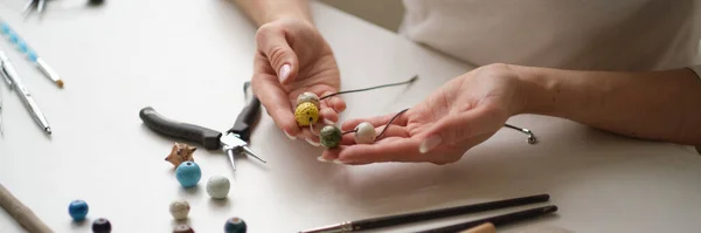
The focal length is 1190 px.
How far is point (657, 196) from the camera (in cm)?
89.4
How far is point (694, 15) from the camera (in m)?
1.003
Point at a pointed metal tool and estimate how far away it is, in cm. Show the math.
Location: (209, 135)
Edge pixels: (144, 123), (250, 135)
Apparent span = sqrt((250 - 144)^2 + (135 - 123)^2) = 107 px
Real span ≈ 8.5 cm
Distance from the camera = focal length * real span / apparent span = 1190 * 8.5 / 107 = 94.5 cm
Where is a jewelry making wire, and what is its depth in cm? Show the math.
Location: (373, 88)
Edge pixels: (319, 98), (417, 79)
Apparent span = sqrt((417 - 319)^2 + (98 - 79)^2) = 100 px
Real span ≈ 9.0 cm
Distance from the camera = focal length * real span / apparent span = 1190 * 9.0 / 100 = 107.1 cm
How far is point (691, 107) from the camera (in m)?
0.960
